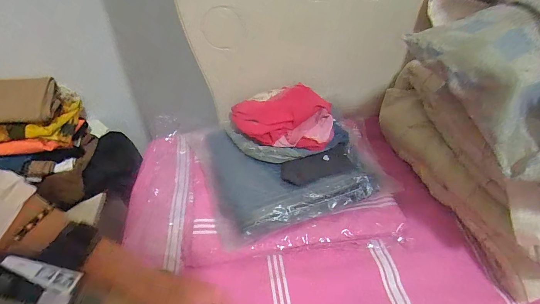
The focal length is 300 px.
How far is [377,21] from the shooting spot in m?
0.694

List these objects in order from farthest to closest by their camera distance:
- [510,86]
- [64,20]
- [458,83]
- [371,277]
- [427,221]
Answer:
[64,20] → [427,221] → [371,277] → [458,83] → [510,86]

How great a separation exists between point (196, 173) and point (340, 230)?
313 millimetres

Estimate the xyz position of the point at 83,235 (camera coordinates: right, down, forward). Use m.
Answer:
(-0.195, 0.088, 0.309)

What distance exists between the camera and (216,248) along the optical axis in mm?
504

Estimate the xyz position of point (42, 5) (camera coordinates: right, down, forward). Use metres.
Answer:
(-0.486, -0.312, 0.631)

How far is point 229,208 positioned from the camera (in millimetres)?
535

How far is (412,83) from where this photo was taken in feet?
1.986

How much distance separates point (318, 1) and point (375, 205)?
410mm

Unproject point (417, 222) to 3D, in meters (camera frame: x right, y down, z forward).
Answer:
(0.266, 0.127, 0.531)

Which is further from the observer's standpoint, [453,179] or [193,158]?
[193,158]

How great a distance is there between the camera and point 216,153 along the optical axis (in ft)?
2.058

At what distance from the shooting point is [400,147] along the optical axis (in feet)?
2.039

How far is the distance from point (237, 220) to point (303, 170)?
15.3 cm

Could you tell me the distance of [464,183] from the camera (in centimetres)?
51.3

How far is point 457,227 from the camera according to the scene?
533 mm

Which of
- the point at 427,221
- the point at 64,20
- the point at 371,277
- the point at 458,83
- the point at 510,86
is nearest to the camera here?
the point at 510,86

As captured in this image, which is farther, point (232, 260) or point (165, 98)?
point (165, 98)

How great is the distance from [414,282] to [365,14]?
1.819 ft

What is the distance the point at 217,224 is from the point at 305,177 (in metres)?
0.181

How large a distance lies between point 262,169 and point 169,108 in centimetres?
30.3

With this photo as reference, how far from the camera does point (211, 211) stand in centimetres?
55.7

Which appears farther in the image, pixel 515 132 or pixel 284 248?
pixel 284 248
